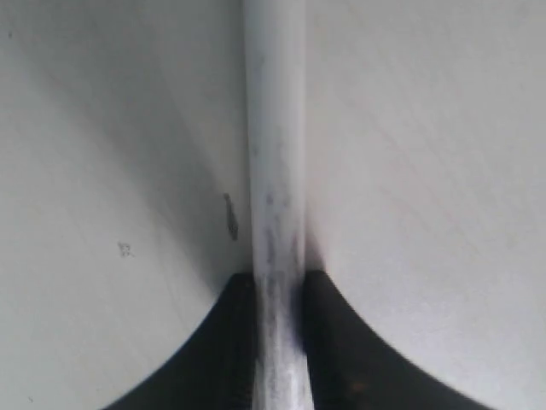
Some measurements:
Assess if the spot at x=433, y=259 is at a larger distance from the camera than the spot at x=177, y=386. yep
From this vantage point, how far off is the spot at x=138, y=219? 11.8 centimeters
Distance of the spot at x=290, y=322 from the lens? 11.3 centimeters
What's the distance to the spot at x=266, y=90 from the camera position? 10.3 centimeters
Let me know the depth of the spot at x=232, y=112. 10.9 centimeters
